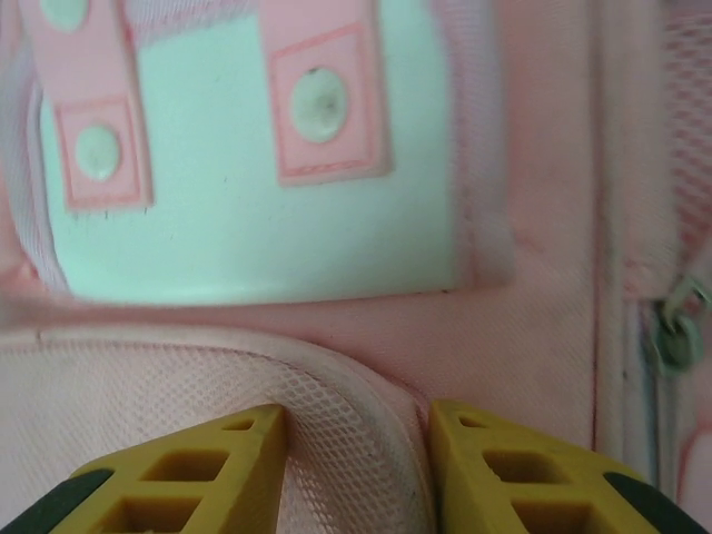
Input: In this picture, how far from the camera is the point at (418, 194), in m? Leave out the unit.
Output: 0.091
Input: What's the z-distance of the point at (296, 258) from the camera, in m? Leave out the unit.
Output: 0.101
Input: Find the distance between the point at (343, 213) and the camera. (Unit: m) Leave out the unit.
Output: 0.096
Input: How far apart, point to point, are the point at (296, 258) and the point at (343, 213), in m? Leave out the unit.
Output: 0.016
